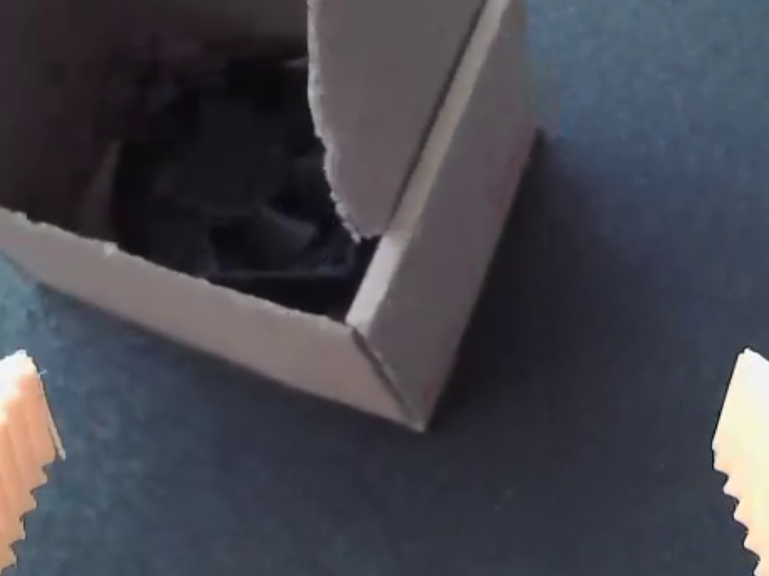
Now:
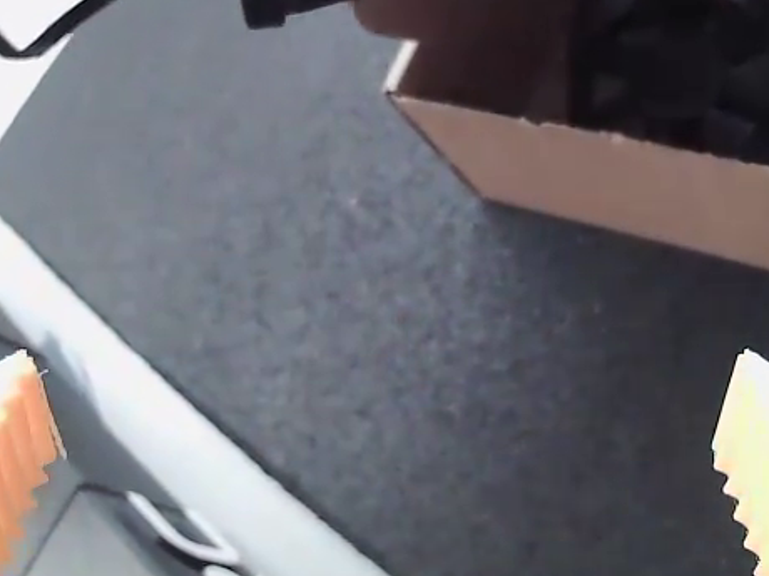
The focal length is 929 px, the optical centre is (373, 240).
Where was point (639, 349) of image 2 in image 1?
[171, 468]
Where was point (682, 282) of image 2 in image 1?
[224, 399]
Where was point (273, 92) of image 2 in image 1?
out of view
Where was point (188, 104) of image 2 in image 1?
out of view
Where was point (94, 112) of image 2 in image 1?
out of view
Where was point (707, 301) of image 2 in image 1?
[250, 423]
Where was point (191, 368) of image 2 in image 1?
out of view
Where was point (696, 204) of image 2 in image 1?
[214, 325]
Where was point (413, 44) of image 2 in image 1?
out of view
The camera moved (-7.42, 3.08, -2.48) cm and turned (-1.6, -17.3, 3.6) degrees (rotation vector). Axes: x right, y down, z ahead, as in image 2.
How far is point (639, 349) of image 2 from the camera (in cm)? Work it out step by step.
Same point in image 1: (171, 468)
Lens distortion: too large to triangulate
Depth by eye ≈ 34.6 cm
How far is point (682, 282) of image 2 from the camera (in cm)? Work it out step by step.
Same point in image 1: (224, 399)
Lens distortion: too large to triangulate
Depth by eye ≈ 34.9 cm
